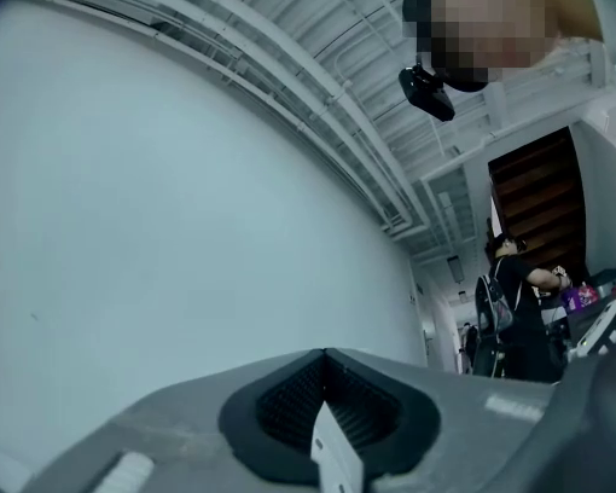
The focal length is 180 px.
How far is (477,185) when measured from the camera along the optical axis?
146.5 cm

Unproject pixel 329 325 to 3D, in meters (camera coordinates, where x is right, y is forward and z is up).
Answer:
(0.098, 0.808, -0.374)

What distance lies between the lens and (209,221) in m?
0.607

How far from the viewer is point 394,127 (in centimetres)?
138.3

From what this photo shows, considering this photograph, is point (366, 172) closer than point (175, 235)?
No

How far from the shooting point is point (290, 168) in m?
1.132

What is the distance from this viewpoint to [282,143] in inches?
47.01

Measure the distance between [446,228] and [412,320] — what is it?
1.271 meters

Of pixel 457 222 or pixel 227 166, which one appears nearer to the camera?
pixel 227 166

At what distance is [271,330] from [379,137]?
56.13 inches

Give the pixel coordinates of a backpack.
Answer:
(494, 303)

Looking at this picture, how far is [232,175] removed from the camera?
765 mm

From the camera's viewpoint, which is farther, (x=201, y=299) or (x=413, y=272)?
(x=413, y=272)

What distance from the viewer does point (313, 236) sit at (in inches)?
39.54

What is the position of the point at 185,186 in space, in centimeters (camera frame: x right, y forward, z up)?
(-44.5, 58.4, 22.0)

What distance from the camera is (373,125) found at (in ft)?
4.594

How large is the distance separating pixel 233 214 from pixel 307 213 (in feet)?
1.537

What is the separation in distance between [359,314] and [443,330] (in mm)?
3081
